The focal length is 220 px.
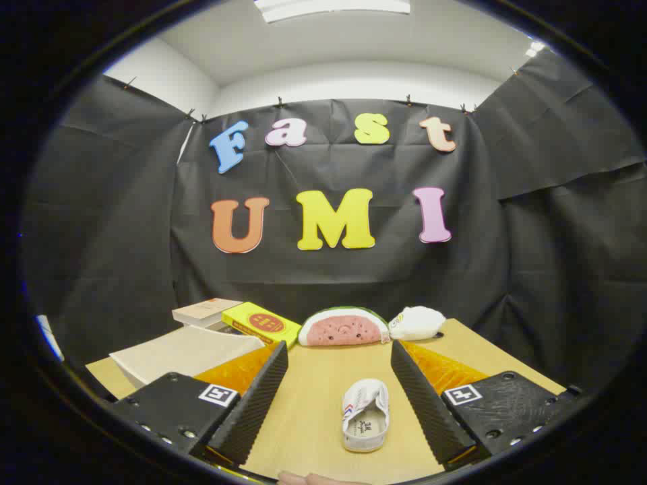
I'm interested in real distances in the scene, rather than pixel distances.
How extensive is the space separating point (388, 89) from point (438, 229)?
1115 mm

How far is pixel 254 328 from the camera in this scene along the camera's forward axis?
0.638 m

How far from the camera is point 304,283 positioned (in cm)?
98.7

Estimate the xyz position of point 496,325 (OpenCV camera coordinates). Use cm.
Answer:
(91.9, 52.2, 80.5)

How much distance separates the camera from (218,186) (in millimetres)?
1101

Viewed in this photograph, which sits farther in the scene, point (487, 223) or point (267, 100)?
point (267, 100)

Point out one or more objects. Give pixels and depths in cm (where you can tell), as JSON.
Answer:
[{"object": "watermelon-slice toy", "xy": [343, 328], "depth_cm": 63.5}, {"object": "yellow box", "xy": [262, 323], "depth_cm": 68.7}, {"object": "ceiling light", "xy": [332, 7]}, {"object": "table", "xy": [313, 390], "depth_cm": 39.2}, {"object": "pale flat box", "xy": [187, 351]}]

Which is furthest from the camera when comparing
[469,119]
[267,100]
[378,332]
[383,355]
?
[267,100]

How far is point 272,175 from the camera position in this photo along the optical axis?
1.067 meters

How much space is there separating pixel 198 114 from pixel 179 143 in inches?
14.70

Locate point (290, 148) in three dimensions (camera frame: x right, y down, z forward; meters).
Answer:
(-0.192, -0.580, 1.064)

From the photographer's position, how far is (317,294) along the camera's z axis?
3.200 ft

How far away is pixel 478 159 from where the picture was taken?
90.1 cm

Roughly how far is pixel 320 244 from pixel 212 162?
0.897 metres

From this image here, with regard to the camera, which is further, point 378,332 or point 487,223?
point 487,223

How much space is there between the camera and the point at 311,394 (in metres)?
0.375

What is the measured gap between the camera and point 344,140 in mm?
1036

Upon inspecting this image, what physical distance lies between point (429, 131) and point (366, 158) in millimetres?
457
